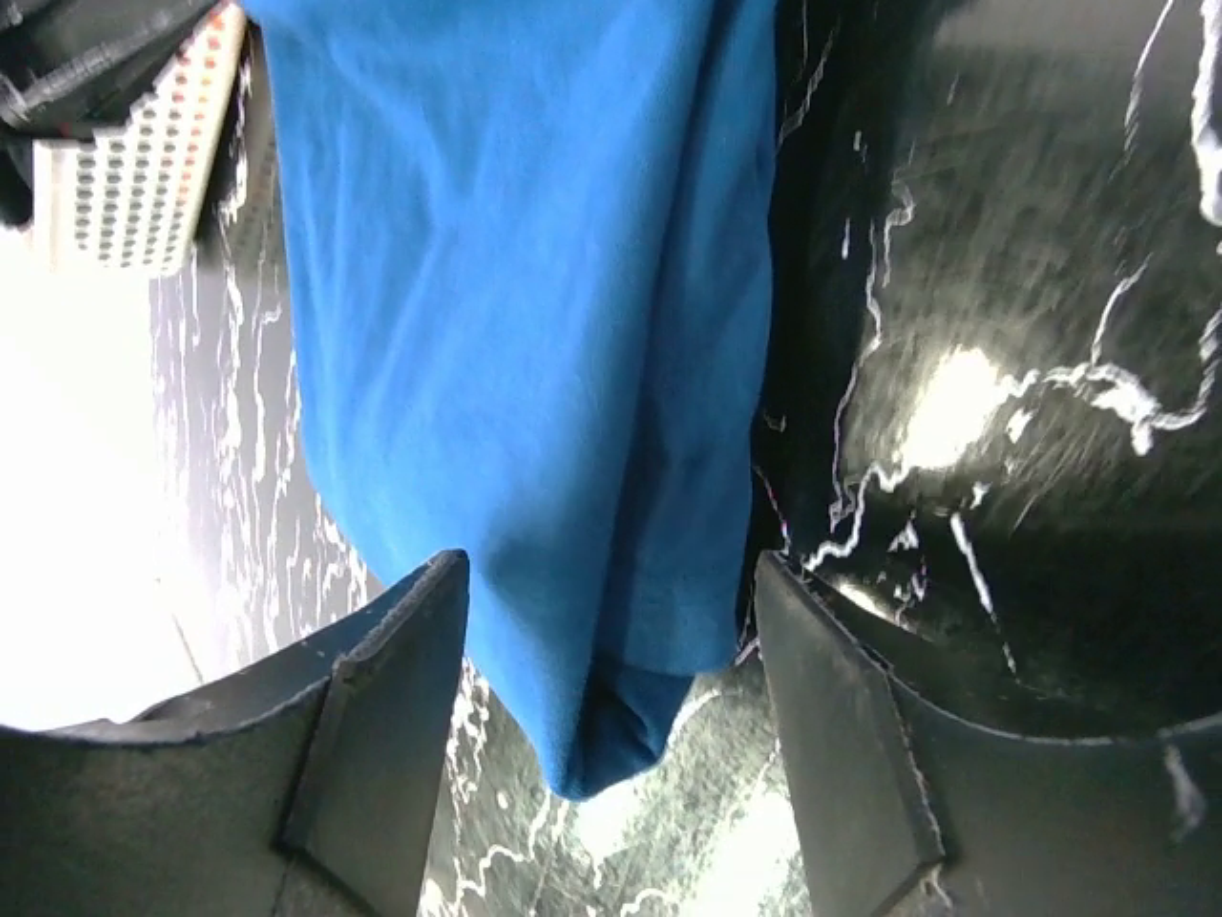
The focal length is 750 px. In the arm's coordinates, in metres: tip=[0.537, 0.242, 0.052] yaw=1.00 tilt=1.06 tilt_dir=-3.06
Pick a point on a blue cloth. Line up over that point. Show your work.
Blue cloth: at (527, 182)
Spot straight below the gripper: (609, 564)
Error right in the picture: about -0.026 m
Error up in the picture: about 0.078 m
Picture right, in the arm's axes = (cos(yaw), sin(yaw)) = (cos(1.00), sin(1.00)) = (0.540, 0.841)
Picture up, in the arm's axes = (-sin(yaw), cos(yaw)) = (-0.841, 0.540)
Move = error right * picture right + error up * picture up = -0.026 * (0.540, 0.841) + 0.078 * (-0.841, 0.540) = (-0.080, 0.020) m
Goal = tip + move = (0.537, 0.242) + (-0.080, 0.020) = (0.457, 0.262) m
Length of the move = sqrt((-0.080)^2 + 0.020^2) = 0.082 m
Lined up before moving (within 0.02 m)? 0.082 >= 0.02, so no
